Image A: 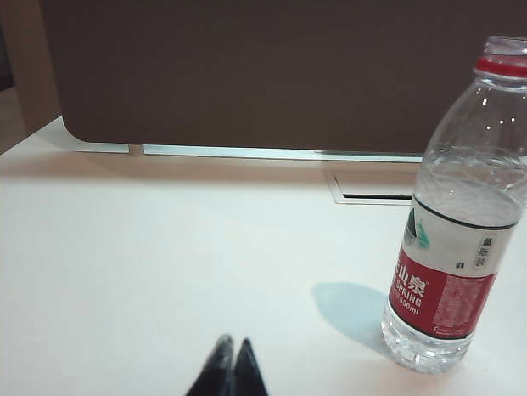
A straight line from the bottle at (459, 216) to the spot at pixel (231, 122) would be 44.4 cm long.
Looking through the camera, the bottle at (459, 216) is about 22.4 cm away.
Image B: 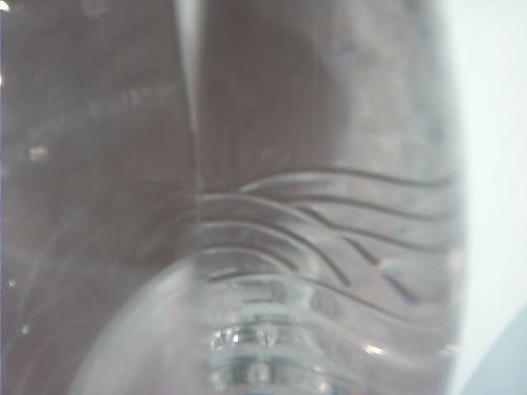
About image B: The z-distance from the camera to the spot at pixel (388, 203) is 23.5 cm.
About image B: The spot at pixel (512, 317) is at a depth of 16.3 cm.
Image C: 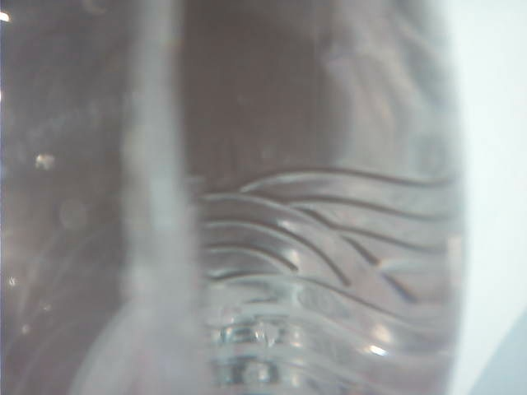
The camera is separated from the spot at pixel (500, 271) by 17.4 cm.
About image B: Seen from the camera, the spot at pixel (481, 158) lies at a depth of 18.0 cm.
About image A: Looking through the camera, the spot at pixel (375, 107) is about 60.4 cm away.
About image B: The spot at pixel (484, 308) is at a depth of 17.9 cm.
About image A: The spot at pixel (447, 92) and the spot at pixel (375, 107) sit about 11.2 cm from each other.
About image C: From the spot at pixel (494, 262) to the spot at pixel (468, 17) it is 12.1 cm.
